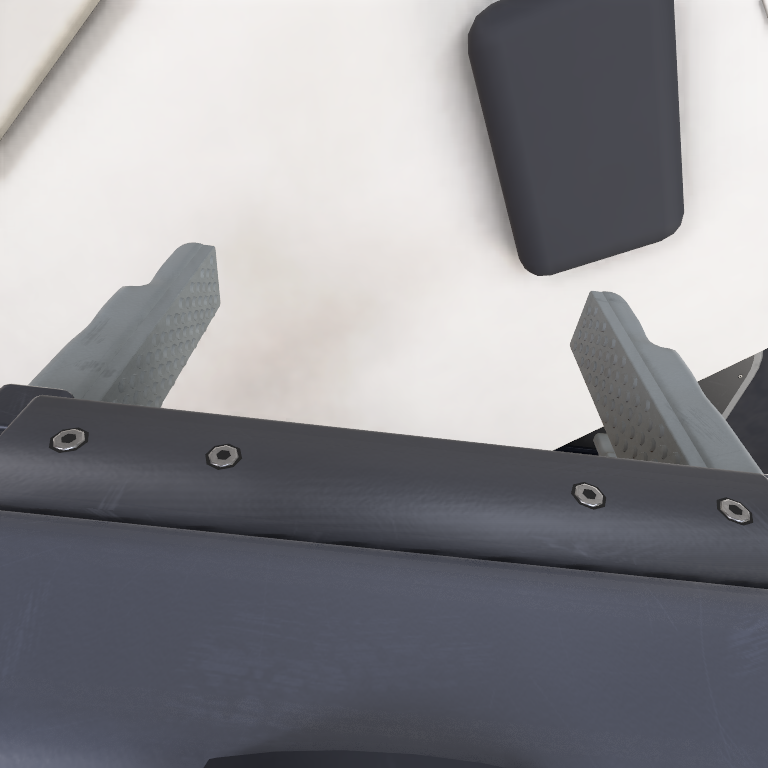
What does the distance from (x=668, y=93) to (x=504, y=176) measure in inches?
3.16

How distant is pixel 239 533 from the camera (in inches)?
2.55

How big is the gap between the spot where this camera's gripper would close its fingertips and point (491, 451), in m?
0.09

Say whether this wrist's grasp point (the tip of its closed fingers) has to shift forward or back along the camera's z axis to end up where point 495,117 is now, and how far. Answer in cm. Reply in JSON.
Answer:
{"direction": "forward", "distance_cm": 9.7}

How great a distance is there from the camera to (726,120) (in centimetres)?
27.7

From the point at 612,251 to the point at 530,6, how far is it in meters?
0.13

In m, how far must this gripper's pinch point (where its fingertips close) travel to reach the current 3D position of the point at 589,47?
0.17

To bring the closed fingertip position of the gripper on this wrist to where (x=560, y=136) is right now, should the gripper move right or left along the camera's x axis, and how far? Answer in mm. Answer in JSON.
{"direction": "right", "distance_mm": 81}

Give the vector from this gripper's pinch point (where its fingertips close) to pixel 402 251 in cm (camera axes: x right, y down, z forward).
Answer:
(0.6, -5.6, 16.7)

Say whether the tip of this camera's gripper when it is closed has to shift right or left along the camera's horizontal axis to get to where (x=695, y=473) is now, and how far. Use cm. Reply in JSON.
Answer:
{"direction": "right", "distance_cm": 4.2}

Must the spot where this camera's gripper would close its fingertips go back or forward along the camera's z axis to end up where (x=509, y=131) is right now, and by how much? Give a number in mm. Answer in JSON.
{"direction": "forward", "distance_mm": 97}

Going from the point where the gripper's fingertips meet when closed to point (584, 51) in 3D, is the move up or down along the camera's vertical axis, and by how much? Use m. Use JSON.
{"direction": "up", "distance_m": 0.122}

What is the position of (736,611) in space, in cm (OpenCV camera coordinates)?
(4.0, 2.6, 6.0)

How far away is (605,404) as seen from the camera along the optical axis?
13.8cm

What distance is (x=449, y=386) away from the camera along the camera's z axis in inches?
15.39

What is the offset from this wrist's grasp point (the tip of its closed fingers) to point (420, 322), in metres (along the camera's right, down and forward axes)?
(0.020, -0.015, 0.197)

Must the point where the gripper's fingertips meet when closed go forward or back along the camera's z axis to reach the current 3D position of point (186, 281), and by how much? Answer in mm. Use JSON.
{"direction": "back", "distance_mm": 26}

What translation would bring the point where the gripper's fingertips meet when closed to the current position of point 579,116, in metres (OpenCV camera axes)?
(0.088, -0.101, 0.091)

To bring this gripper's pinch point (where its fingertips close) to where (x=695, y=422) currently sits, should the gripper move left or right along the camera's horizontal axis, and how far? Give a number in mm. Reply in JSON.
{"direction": "right", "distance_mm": 59}

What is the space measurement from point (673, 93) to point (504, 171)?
0.08 metres
